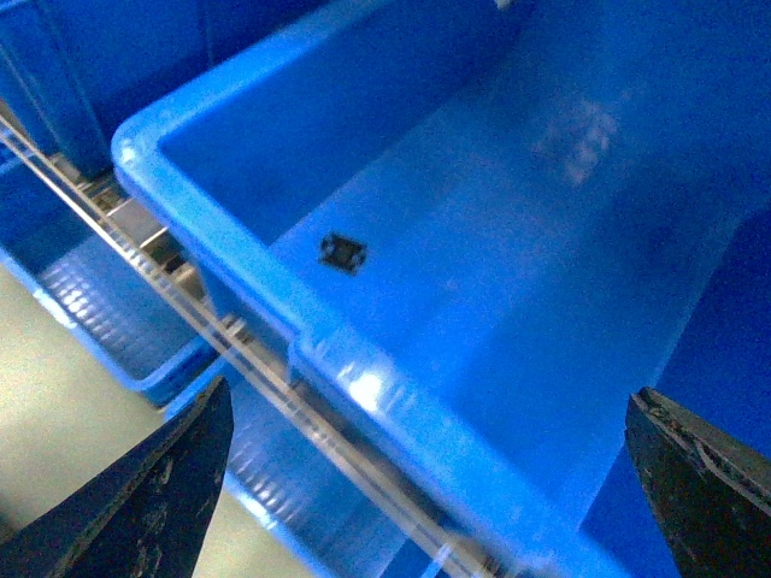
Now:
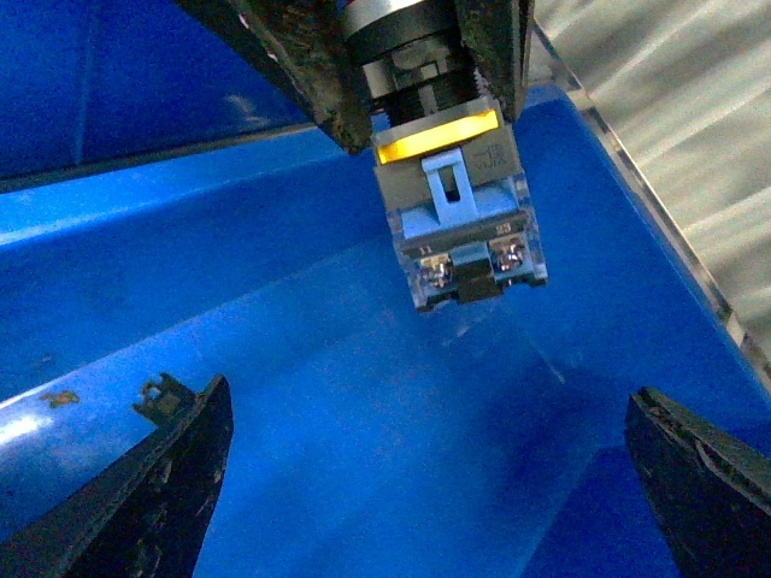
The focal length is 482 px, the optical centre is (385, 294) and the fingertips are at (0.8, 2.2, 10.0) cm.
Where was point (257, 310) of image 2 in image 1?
[386, 173]
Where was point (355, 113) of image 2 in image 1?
out of view
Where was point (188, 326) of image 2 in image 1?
[336, 196]
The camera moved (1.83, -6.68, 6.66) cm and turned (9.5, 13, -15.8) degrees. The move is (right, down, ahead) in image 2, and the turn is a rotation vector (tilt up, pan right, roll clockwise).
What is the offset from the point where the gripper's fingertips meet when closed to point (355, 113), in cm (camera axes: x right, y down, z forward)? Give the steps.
In image 1: out of view, so can't triangulate
Depth by eye ≈ 11.1 cm
Right of the camera = (x − centre x) × depth ÷ focal length = (355 − 385) × 11.1 ÷ 482 = -0.7 cm
Down from the camera = (y − centre y) × depth ÷ focal length = (113 − 294) × 11.1 ÷ 482 = -4.2 cm
From the fingertips = (right, down, depth) − fingertips = (-0.7, -4.2, 11.1) − (0.8, 2.2, 10.0) = (-1.5, -6.4, 1.1) cm
Would closing now pinch that exact spot? no
